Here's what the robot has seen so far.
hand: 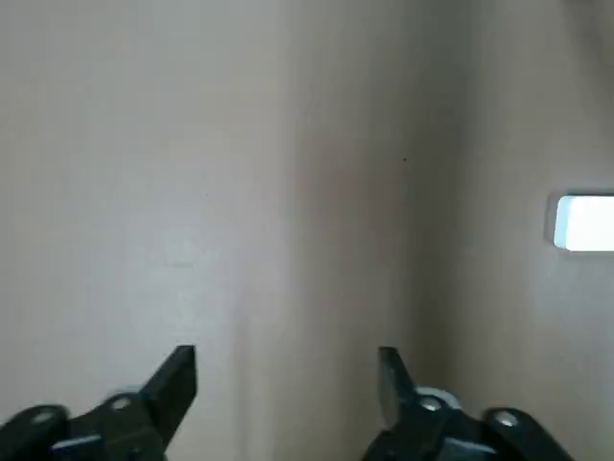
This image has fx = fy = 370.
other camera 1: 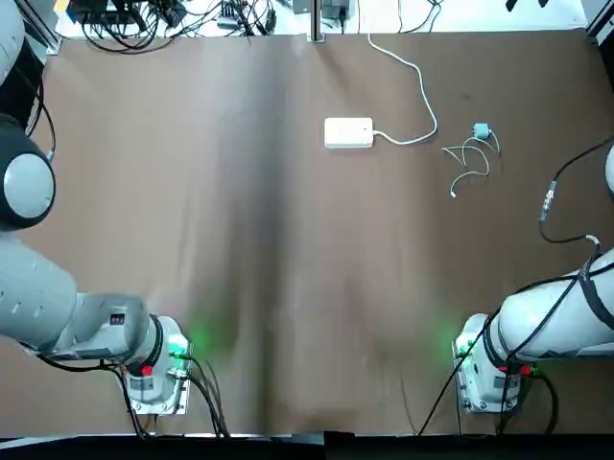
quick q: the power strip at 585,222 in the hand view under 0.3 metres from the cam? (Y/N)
N
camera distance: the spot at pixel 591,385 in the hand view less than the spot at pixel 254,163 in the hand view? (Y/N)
N
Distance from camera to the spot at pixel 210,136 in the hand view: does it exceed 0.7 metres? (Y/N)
N
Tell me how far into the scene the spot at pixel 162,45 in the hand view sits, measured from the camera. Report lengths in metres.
0.507
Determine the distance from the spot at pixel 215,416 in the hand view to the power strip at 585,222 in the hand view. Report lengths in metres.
0.668
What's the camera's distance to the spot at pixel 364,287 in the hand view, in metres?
0.590
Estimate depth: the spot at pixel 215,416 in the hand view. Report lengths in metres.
0.594
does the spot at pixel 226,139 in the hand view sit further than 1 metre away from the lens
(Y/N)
N
